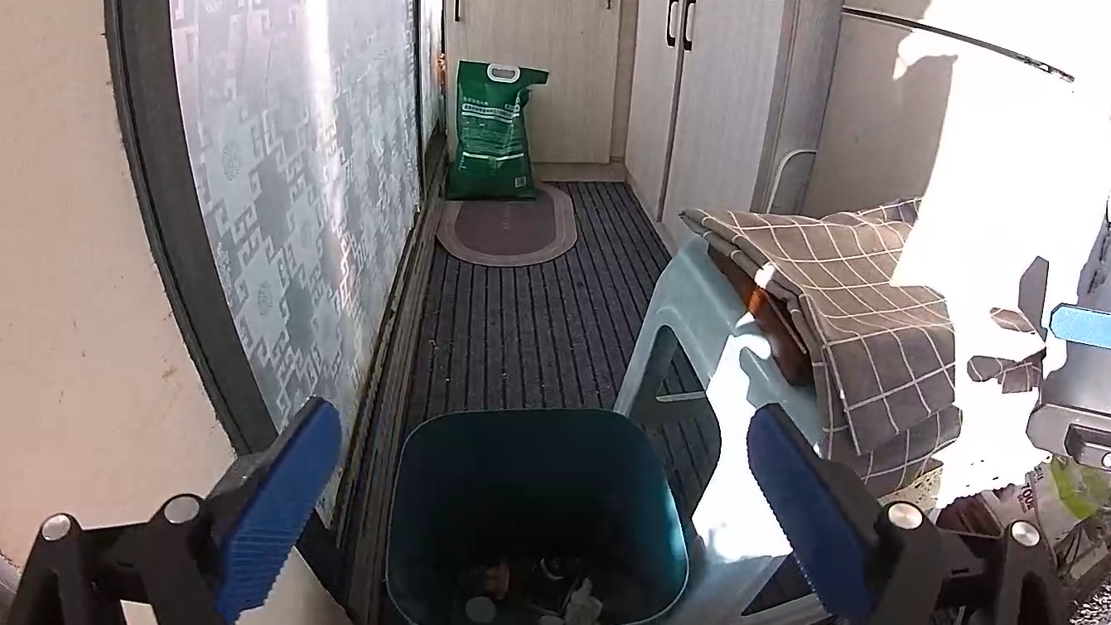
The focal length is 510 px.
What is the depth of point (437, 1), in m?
1.40
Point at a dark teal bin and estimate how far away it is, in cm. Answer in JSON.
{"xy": [486, 484], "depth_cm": 49.0}
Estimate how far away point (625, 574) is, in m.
0.48
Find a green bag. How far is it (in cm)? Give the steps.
Pixel: (491, 166)
Endpoints: (490, 197), (502, 65)
Size in pixels = √((502 - 490)² + (197 - 65)²) = 133 px
Physical size ≈ 41.1 cm
Distance from the camera = focal length × physical size / size in pixels = 510 × 41.1 / 133 = 157.6 cm
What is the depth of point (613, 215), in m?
1.48
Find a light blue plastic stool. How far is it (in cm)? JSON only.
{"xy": [698, 312], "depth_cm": 39.8}
